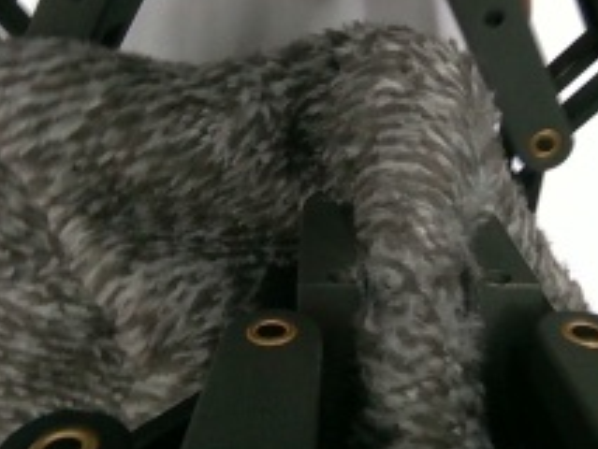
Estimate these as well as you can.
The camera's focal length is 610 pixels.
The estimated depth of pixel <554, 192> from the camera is 14.9 centimeters.
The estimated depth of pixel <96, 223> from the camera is 8.2 centimeters.
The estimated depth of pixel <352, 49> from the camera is 8.2 centimeters.
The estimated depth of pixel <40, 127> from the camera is 7.8 centimeters.
